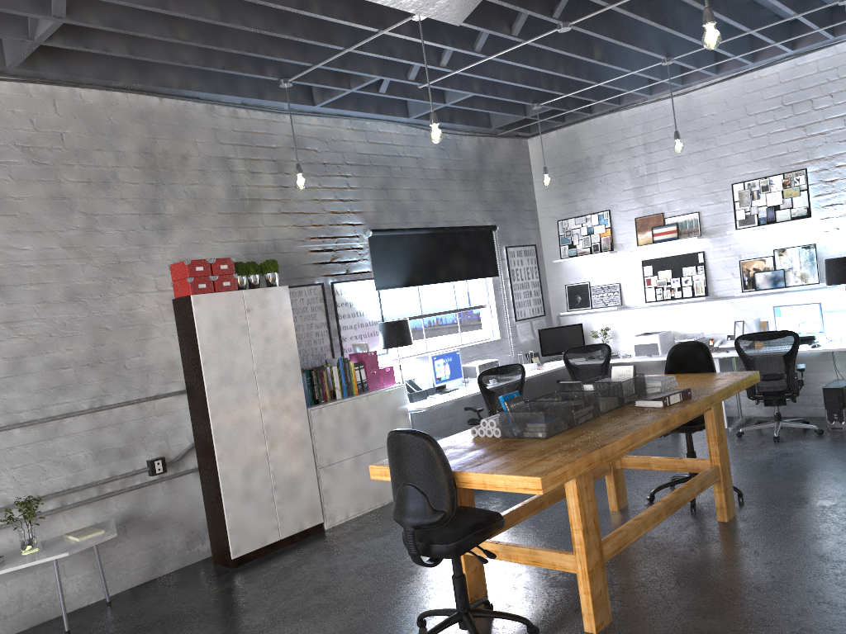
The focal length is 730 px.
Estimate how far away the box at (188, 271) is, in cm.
551.4
